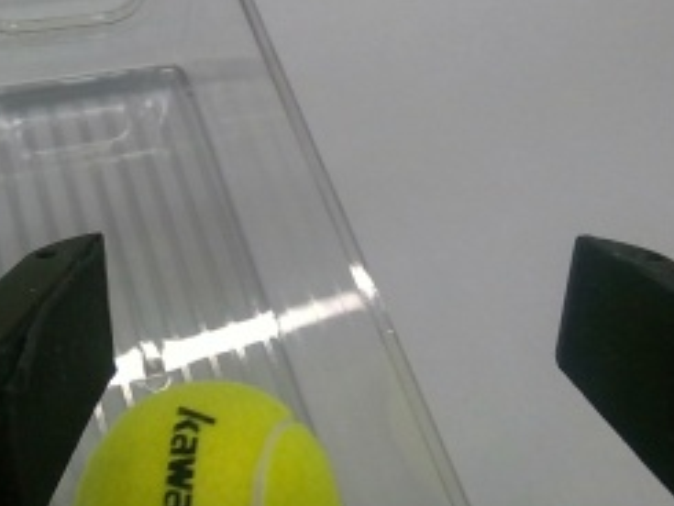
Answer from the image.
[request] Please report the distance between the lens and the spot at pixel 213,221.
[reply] 22.8 cm
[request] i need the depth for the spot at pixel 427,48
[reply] 30.0 cm
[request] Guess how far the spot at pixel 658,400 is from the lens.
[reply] 8.7 cm
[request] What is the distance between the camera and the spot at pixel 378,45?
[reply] 29.2 cm
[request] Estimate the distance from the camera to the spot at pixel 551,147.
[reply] 29.7 cm
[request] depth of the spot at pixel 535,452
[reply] 22.9 cm
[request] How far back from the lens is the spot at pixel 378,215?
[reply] 25.1 cm
